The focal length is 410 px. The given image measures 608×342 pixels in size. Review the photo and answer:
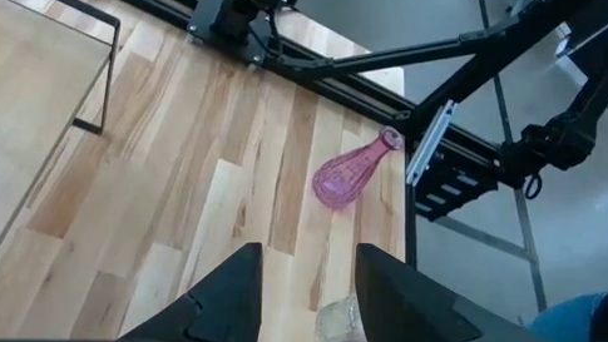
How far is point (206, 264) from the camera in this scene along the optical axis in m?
0.469

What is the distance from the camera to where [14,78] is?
1.039ft

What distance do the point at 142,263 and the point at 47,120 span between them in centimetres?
18.9

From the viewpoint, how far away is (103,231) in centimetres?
43.1

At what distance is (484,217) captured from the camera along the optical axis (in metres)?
2.128

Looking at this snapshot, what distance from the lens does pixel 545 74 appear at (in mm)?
3508

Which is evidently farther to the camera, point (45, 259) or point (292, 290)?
point (292, 290)

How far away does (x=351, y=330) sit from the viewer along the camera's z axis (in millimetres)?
447

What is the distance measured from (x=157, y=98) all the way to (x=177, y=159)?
0.322 ft

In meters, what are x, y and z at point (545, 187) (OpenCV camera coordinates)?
(1.494, 0.105, 2.602)

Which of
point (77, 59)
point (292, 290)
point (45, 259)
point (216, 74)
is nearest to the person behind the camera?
point (77, 59)

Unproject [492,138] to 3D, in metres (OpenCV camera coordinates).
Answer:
(1.174, -0.201, 2.633)

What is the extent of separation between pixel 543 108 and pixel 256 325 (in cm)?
359.1

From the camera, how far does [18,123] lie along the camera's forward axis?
30.1cm

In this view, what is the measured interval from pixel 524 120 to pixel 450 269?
160.2cm

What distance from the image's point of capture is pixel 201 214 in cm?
49.8

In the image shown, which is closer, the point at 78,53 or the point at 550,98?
the point at 78,53

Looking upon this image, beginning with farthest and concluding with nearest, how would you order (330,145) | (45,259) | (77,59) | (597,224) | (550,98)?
(550,98) → (597,224) → (330,145) → (45,259) → (77,59)

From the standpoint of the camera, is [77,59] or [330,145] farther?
[330,145]

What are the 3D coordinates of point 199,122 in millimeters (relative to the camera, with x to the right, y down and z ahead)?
(-146, -68, 565)

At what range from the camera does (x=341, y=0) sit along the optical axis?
2.559 metres

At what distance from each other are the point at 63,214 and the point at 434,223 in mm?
1743

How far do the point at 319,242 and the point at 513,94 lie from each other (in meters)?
2.966
